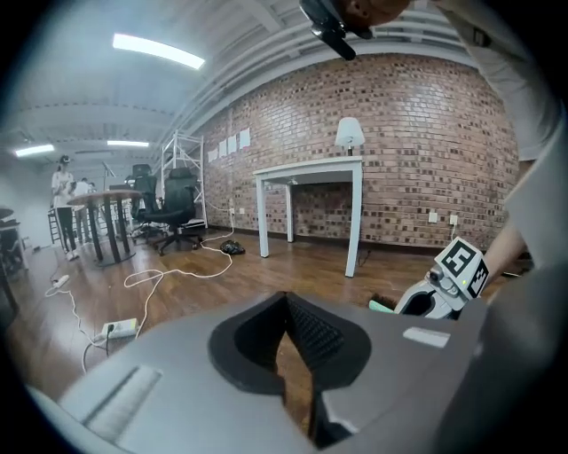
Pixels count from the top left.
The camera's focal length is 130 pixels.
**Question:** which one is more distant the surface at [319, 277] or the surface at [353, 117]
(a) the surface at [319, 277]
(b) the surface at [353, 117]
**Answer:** b

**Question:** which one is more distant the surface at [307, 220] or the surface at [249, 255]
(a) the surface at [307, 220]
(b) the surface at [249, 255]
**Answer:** a

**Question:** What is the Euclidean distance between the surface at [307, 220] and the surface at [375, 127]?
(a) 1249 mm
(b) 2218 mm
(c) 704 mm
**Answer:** a

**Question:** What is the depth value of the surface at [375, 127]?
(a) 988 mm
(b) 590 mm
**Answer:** a

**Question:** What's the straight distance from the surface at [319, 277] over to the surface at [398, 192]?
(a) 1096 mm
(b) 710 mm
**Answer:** a

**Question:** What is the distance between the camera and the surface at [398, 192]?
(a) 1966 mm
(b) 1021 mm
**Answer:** b

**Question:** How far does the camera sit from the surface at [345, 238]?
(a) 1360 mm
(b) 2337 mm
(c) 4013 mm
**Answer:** a

